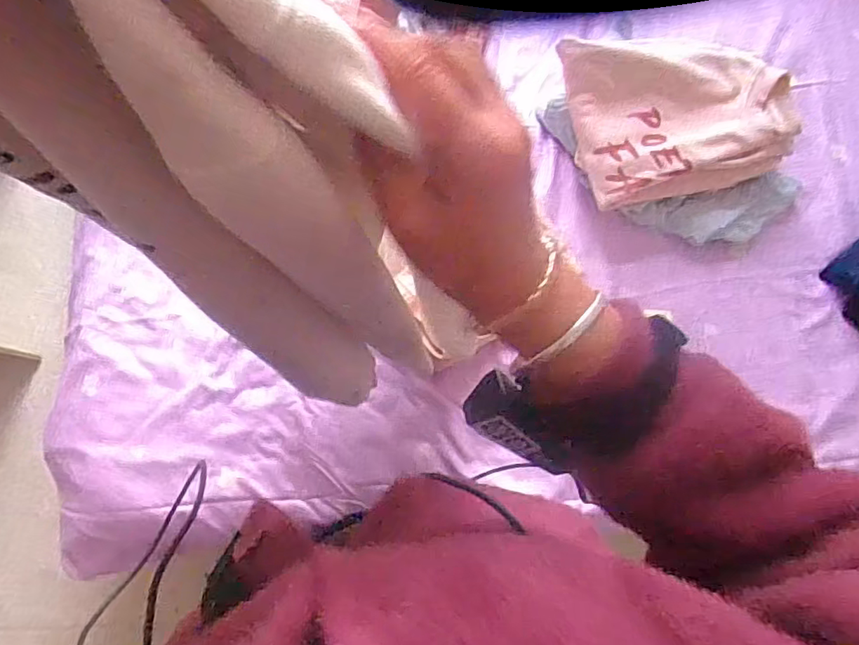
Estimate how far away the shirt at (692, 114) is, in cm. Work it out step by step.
Opposite edges: (572, 125), (800, 125)
Physical size ~ 32.7 cm
Size in pixels = 800 - 572 = 228 px
Focal length ~ 560 px
Depth = focal length * physical size / size in pixels = 560 * 32.7 / 228 = 80.3 cm
